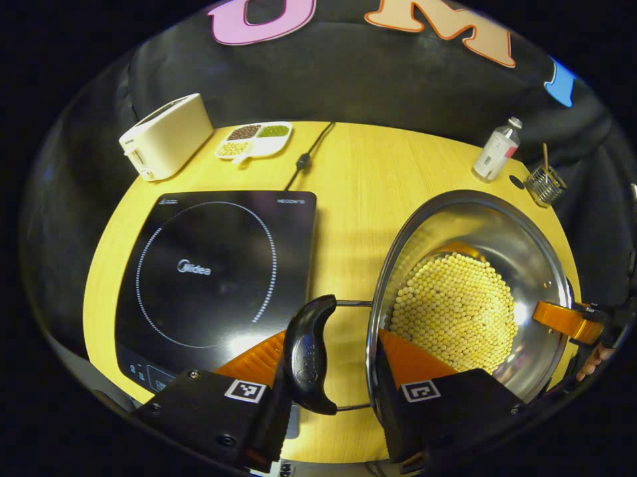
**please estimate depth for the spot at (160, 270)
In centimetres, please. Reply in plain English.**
Roughly 20.6 cm from the viewpoint.

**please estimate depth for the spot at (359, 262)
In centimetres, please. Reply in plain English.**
Roughly 25.9 cm from the viewpoint.

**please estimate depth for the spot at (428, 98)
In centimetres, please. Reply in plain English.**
Roughly 33.3 cm from the viewpoint.

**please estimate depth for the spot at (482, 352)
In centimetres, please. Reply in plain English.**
Roughly 13.8 cm from the viewpoint.

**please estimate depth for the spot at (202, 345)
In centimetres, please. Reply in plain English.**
Roughly 16.2 cm from the viewpoint.

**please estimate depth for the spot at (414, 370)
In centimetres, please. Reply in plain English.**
Roughly 7.5 cm from the viewpoint.

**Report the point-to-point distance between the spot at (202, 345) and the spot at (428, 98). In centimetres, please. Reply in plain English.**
Roughly 62.8 cm in a straight line.

